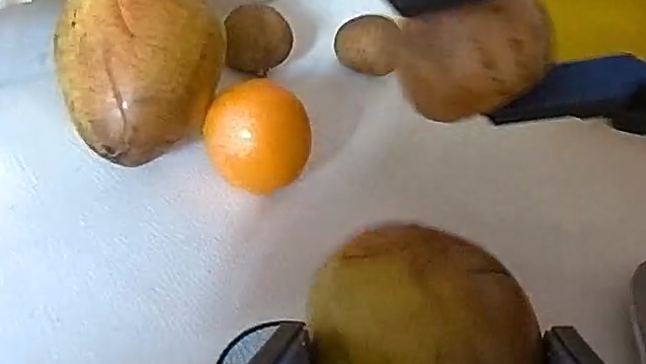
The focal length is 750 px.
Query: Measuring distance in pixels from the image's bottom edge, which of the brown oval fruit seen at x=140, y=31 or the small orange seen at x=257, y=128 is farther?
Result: the brown oval fruit
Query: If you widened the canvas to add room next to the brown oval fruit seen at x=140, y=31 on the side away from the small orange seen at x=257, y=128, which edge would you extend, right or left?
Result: left
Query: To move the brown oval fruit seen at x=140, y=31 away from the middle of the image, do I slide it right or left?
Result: left
